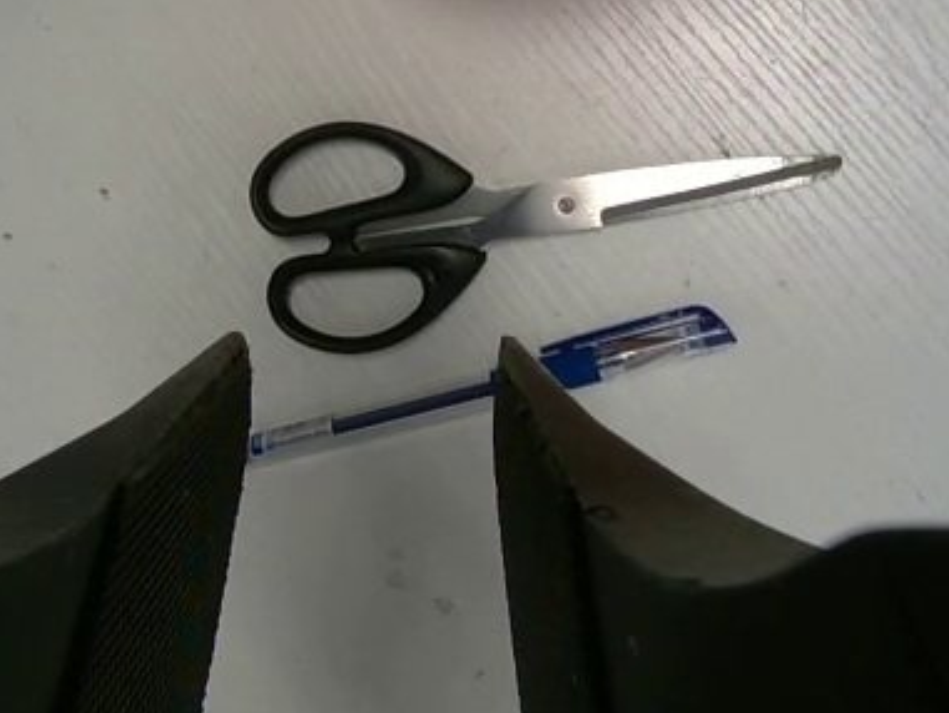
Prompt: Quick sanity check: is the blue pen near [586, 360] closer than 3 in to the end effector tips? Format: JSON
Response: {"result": false}

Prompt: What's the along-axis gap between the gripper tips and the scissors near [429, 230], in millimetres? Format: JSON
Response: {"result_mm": 93}

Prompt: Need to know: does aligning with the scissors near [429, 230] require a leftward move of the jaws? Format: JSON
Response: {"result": false}

